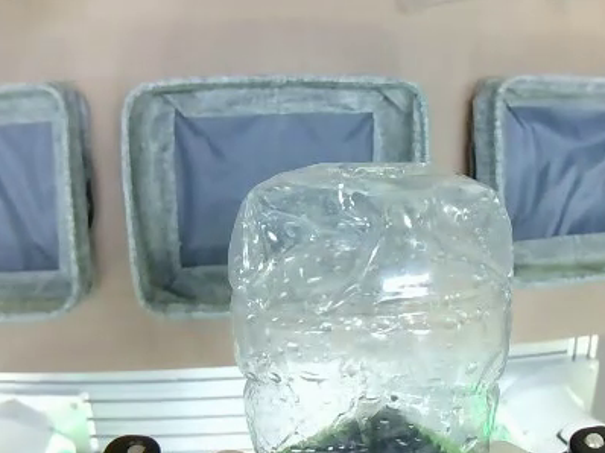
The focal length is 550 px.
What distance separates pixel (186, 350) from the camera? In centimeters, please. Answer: It's about 60.1 centimeters away.
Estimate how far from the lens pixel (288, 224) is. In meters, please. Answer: Around 0.118 meters.
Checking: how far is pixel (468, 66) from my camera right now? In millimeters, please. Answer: 583 millimeters.
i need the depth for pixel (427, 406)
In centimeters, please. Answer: I'd estimate 10.9 centimeters.
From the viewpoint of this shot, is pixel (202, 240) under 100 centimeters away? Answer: yes
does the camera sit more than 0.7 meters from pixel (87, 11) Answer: no
